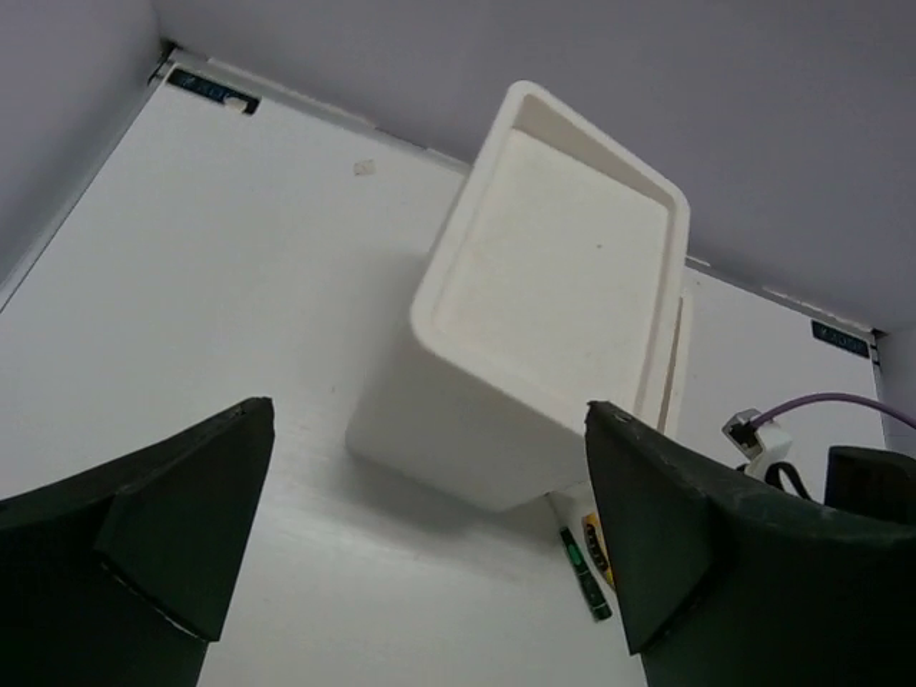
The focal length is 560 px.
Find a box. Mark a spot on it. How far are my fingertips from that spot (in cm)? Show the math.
Where the fingertips would meet: at (426, 412), depth ≈ 14.9 cm
Box: at (551, 286), depth ≈ 43.2 cm
Forward = object depth - fingertip depth = 43.2 - 14.9 = 28.3 cm
Right of the fingertips ≈ 8.6 cm
Down from the fingertips ≈ -6.4 cm
Distance = √(forward² + right² + down²) = √(28.3² + 8.6² + (-6.4)²) = 30.3 cm
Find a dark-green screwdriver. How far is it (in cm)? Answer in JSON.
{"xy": [584, 566], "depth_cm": 59.5}
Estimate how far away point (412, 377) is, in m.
0.39
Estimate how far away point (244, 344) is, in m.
0.59
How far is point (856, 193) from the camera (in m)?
0.70
